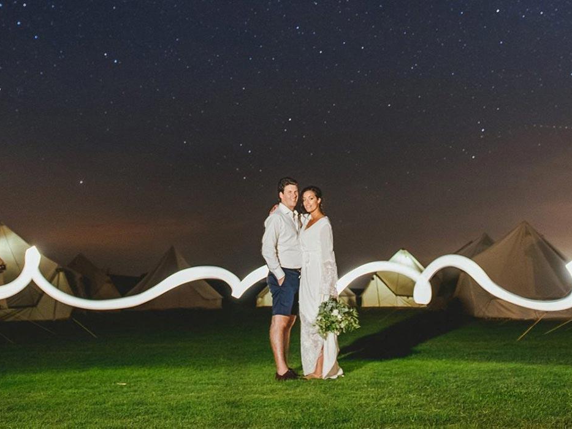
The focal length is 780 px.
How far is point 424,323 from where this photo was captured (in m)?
19.1

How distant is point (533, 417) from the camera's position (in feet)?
19.9

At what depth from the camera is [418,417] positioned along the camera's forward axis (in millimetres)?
6164

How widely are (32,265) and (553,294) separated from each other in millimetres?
15983

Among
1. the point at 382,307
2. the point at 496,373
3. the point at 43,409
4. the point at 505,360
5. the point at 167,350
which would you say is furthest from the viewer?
the point at 382,307

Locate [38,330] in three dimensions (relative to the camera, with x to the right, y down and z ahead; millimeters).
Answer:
(-6000, 2826, 19094)

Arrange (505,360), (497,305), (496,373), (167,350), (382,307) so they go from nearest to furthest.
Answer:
(496,373)
(505,360)
(167,350)
(497,305)
(382,307)

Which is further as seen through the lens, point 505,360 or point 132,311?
point 132,311

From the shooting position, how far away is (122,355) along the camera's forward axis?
12229mm

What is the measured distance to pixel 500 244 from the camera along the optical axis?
70.2 ft

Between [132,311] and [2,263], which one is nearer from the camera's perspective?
[2,263]

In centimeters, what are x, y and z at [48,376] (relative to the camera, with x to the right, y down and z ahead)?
(-284, 194, 940)

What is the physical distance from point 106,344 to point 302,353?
726cm

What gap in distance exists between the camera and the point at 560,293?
2017 cm

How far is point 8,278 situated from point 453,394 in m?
16.5

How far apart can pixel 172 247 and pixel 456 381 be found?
79.0 ft

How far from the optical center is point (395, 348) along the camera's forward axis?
12.4 meters

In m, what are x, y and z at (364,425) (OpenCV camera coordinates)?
(0.60, 1.60, 5.90)

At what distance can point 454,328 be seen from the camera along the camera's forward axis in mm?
17029

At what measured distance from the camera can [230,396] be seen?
745 cm

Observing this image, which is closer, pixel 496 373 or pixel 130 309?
pixel 496 373

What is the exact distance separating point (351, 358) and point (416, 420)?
4.60m

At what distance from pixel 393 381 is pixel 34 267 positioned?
12.5 ft
